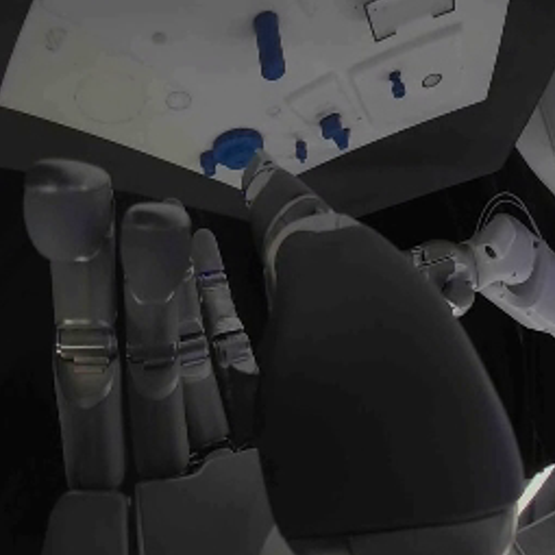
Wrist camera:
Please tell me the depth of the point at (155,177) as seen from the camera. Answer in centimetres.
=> Approx. 36.0cm.
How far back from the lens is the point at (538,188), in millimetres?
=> Approx. 1065mm.
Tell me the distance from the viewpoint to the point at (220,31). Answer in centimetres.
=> Approx. 16.8cm.
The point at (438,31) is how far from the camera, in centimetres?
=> Approx. 19.9cm.
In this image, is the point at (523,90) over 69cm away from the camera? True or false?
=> False.
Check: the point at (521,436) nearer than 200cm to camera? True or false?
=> True.
